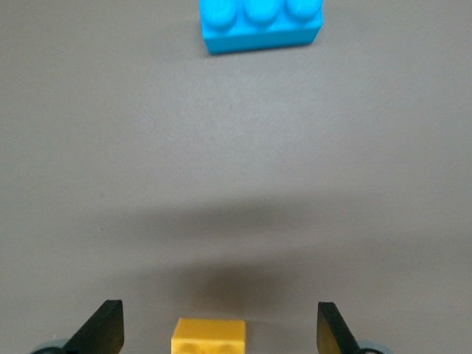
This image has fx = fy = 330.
How far in front of the tool tip does the block @ <265, 17> sit along the tool axis, ignoring sideways offset, in mm? Spell it out. Ninety-two millimetres
In which direction and by how much should the end effector translate sideways to align with the block @ <265, 17>, in mm? Spell it out. Right by twenty-seven millimetres
Going by the picture from the wrist, should the gripper shift up or shift down to point at the block @ <265, 17>? Up
